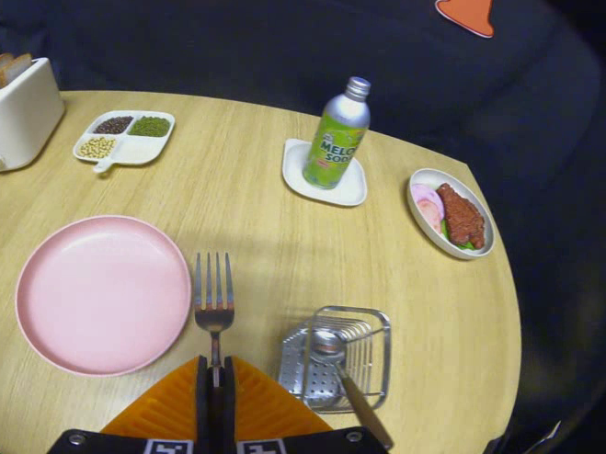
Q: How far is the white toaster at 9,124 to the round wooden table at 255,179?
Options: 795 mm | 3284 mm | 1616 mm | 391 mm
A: 391 mm
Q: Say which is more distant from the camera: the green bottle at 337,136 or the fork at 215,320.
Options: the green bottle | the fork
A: the green bottle
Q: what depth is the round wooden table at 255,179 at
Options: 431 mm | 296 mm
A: 431 mm
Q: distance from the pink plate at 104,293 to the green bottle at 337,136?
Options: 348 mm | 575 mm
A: 348 mm
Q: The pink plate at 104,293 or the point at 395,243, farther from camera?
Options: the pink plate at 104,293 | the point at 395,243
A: the point at 395,243
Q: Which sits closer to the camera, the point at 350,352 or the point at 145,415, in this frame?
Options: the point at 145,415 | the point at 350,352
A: the point at 145,415
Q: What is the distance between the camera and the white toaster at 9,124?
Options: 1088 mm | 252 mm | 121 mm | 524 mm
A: 252 mm
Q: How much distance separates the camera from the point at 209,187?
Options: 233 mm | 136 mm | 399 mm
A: 399 mm
